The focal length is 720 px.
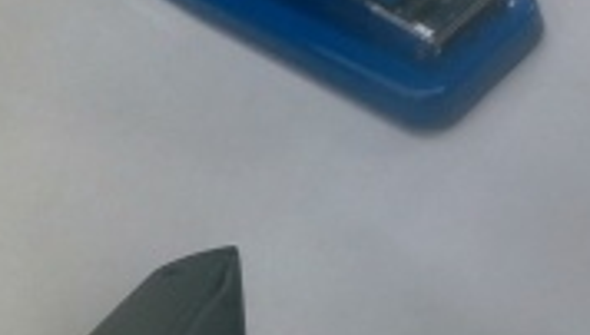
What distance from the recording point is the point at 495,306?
0.140 meters

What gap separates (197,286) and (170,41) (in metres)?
0.139

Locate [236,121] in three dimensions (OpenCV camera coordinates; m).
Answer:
(-0.014, -0.011, 0.190)

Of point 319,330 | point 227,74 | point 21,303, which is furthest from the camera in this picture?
point 227,74

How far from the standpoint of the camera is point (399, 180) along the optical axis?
165 mm

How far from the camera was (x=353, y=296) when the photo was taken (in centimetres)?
15.0

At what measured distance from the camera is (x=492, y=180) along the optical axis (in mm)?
158

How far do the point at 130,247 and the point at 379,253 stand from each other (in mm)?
59

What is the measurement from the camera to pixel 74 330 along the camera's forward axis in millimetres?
164

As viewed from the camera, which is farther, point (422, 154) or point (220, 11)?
point (220, 11)

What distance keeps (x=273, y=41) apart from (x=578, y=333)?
107mm

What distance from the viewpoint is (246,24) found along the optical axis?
0.652ft

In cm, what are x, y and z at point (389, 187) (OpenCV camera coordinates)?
(2.2, 0.5, 16.5)

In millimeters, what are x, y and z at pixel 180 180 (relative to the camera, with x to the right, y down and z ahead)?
(-27, 4, 183)

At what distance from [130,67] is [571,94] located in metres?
0.119

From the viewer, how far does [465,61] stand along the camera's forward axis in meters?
0.167

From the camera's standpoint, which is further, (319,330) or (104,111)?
(104,111)

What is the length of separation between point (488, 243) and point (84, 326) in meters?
0.090

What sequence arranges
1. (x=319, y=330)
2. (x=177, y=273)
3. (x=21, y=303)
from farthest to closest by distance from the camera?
(x=21, y=303) → (x=319, y=330) → (x=177, y=273)

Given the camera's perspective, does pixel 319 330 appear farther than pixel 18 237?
No

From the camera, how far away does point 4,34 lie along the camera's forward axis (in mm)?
236

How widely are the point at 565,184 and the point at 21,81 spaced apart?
0.153 metres

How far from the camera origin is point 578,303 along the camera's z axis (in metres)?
0.135
